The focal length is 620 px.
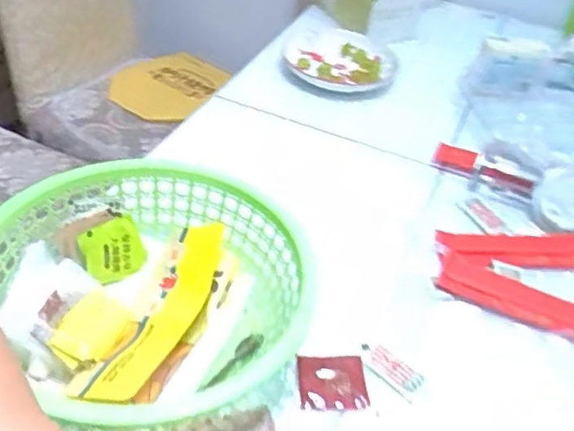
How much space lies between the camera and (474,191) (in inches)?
35.58

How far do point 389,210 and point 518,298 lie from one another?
0.319 meters

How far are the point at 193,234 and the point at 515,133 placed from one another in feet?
1.696

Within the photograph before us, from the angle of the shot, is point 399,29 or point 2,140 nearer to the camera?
point 399,29

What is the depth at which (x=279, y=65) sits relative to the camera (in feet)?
3.625

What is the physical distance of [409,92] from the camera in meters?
1.131

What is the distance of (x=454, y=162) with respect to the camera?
95.1cm

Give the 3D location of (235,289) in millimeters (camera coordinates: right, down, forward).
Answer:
(-56, 80, 674)

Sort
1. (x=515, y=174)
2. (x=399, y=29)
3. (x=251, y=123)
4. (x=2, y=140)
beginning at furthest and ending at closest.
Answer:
(x=2, y=140) > (x=399, y=29) > (x=251, y=123) > (x=515, y=174)

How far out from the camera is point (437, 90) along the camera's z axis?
1.121 metres

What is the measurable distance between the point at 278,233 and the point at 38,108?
1023mm

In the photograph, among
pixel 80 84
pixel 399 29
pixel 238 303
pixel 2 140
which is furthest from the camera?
pixel 80 84

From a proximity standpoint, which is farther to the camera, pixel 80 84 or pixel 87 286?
pixel 80 84

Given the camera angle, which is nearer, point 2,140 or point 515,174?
point 515,174

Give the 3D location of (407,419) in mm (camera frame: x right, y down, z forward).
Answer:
(117, 198, 608)

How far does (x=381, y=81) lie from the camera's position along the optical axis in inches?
43.79

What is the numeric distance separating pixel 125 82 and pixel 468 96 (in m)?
0.955

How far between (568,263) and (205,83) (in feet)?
3.559

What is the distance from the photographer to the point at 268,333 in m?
0.643

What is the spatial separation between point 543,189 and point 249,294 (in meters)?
0.444

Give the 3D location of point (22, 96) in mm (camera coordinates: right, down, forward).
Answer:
(-622, -280, 1456)

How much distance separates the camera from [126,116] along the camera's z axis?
146.1 cm

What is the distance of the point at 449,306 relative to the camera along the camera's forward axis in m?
0.740
